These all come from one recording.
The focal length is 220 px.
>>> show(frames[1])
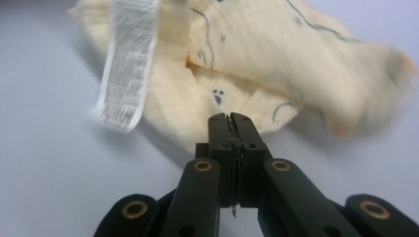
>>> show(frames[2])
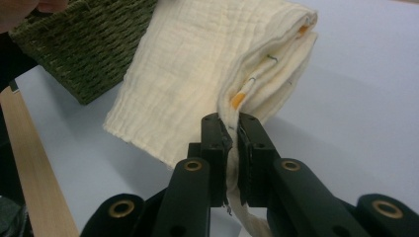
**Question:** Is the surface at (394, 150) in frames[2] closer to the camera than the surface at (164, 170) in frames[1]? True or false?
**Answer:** false

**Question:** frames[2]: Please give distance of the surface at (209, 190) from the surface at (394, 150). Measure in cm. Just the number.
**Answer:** 21

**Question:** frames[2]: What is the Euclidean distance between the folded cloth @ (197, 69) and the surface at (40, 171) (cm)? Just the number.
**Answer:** 26

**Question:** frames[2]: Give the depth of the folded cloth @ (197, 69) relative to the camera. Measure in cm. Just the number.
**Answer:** 15

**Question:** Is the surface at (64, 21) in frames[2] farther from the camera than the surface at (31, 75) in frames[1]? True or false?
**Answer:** true

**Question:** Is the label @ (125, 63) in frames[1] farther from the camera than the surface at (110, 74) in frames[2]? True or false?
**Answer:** false

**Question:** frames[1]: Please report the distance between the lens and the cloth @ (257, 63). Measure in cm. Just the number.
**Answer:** 17

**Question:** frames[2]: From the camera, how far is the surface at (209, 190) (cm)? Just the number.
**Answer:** 6

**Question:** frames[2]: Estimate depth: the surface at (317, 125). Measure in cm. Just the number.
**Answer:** 22

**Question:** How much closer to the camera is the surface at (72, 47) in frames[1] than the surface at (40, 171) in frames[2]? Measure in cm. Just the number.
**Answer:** 7

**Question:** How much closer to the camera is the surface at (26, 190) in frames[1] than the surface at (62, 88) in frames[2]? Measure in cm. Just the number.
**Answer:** 22

